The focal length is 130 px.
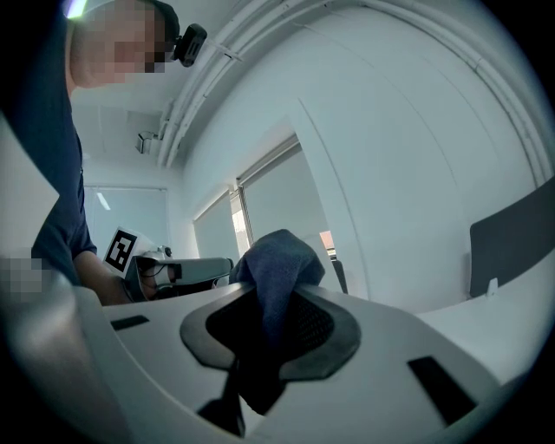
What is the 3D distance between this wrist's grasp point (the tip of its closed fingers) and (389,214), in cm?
50.4

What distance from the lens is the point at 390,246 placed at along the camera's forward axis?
0.39 meters

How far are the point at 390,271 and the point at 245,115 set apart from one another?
1303mm

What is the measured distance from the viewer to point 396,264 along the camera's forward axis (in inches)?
14.65

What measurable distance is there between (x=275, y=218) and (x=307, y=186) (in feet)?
1.07

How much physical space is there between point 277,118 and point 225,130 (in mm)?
643

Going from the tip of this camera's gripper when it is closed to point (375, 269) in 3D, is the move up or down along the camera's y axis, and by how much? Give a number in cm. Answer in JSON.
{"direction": "down", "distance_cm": 13.9}

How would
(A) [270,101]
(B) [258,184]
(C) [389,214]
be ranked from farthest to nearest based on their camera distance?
1. (B) [258,184]
2. (A) [270,101]
3. (C) [389,214]

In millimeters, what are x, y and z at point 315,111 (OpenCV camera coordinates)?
(185, -531, 521)

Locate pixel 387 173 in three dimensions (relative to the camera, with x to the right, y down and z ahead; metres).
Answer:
(0.401, -0.171, 0.381)

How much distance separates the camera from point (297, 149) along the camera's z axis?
0.80 meters

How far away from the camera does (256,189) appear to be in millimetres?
1058

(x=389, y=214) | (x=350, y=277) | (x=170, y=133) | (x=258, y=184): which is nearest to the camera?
(x=389, y=214)

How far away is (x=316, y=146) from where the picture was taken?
536 millimetres

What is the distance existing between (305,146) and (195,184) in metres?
1.53

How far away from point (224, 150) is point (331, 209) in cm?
105.8

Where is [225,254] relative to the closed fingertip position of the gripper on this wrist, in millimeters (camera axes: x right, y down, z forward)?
(-545, 319, 1218)

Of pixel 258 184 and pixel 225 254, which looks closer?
pixel 258 184

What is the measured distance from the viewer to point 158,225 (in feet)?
5.23

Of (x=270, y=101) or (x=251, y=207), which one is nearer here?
(x=270, y=101)

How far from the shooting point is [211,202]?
4.784 ft

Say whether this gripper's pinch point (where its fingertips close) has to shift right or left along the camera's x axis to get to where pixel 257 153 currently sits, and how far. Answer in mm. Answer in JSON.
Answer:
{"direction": "left", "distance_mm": 142}

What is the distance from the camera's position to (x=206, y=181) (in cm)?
127.9

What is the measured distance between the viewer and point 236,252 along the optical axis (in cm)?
119.7

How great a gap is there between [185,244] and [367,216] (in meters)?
2.29

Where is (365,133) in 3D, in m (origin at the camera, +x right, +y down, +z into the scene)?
(0.351, -0.346, 0.408)

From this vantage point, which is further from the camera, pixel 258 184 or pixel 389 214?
pixel 258 184
